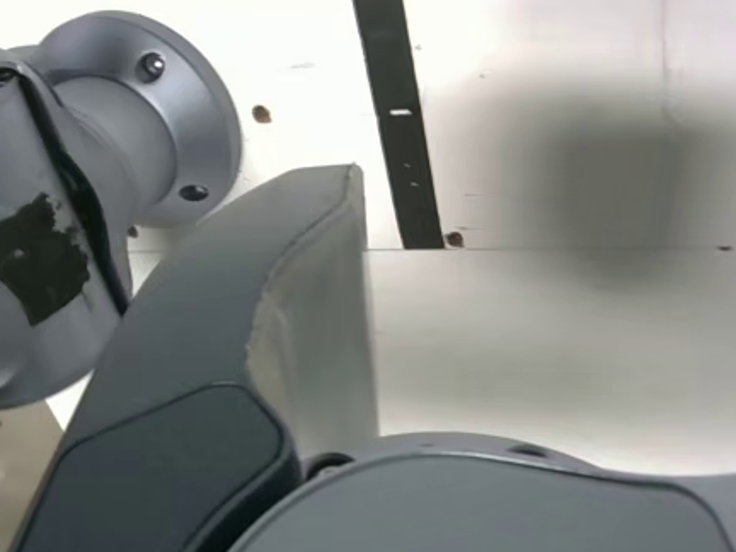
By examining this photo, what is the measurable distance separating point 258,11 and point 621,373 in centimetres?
23.7

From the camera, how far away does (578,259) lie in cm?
29.5

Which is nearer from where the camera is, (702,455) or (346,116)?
(346,116)

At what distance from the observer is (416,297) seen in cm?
33.1

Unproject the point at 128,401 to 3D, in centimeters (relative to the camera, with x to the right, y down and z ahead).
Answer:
(-2.7, 1.4, 7.4)

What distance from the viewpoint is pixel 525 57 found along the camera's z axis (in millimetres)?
249

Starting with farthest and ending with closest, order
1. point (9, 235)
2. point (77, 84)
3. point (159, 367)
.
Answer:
point (77, 84)
point (9, 235)
point (159, 367)

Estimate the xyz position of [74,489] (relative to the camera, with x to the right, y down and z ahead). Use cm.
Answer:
(-2.9, 2.1, 6.7)

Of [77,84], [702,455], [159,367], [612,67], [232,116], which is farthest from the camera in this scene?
[702,455]

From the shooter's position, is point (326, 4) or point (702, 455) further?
point (702, 455)

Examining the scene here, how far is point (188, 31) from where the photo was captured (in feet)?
0.905

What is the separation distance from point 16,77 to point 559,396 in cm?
28.2

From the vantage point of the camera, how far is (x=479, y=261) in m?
0.309

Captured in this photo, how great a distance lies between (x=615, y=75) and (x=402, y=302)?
0.146 meters

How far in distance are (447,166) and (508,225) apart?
39mm

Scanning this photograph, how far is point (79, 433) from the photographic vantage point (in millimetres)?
72

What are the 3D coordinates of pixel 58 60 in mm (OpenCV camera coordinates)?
(-132, -92, 274)

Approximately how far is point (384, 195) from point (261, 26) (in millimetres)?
90

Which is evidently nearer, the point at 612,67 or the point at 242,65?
the point at 612,67

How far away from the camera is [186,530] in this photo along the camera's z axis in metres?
0.062

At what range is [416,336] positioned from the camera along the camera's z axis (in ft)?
1.135

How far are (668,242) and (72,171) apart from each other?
0.776ft

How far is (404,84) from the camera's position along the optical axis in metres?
0.267
